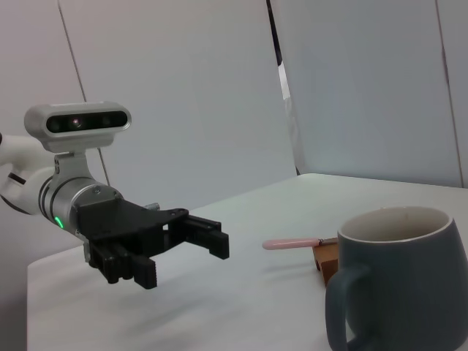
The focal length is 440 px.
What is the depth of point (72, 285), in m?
0.619
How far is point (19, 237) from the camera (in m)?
0.809
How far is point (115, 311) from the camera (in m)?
0.499
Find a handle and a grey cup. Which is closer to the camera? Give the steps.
Handle: pixel (280, 244), depth ≈ 48.2 cm
Grey cup: pixel (398, 287), depth ≈ 28.1 cm
Comparison: 28.1 < 48.2
Answer: grey cup
